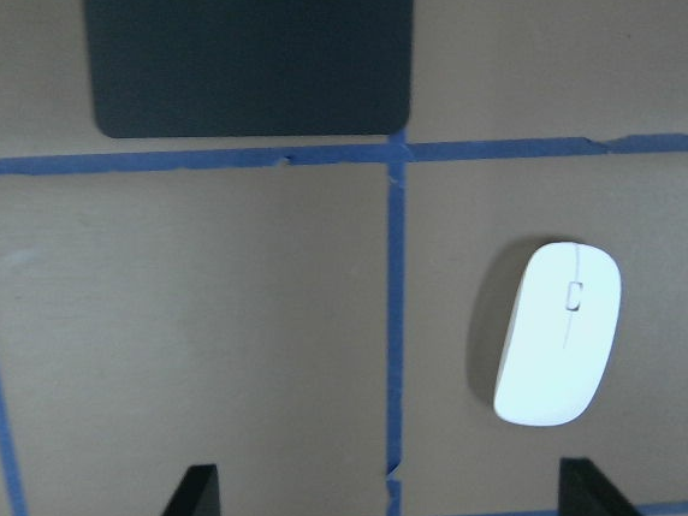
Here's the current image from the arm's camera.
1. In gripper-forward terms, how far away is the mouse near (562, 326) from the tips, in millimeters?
152
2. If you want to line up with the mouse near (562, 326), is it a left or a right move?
right
